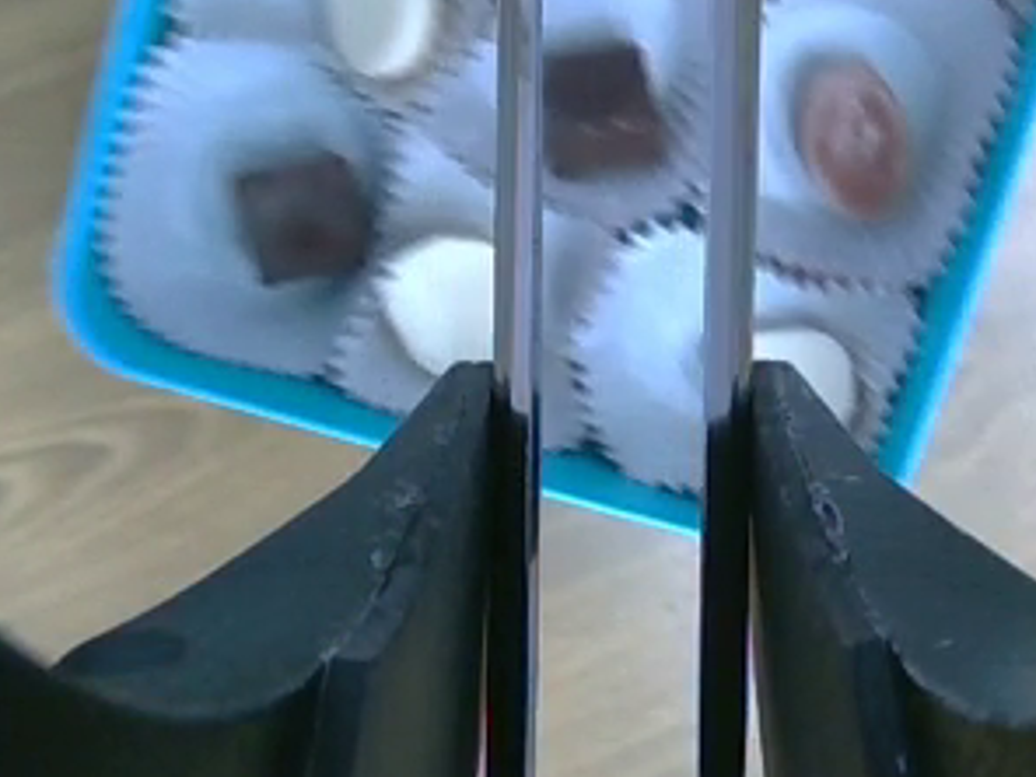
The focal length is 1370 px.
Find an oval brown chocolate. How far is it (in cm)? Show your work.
Location: (855, 134)
Edges: (854, 57), (854, 215)
Span in pixels = 215 - 57 = 158 px
Real span ≈ 3.7 cm
Distance = focal length * real span / span in pixels = 1370 * 3.7 / 158 = 32.1 cm
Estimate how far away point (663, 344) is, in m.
0.323
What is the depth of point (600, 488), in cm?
30.8
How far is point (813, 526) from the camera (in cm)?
9.9
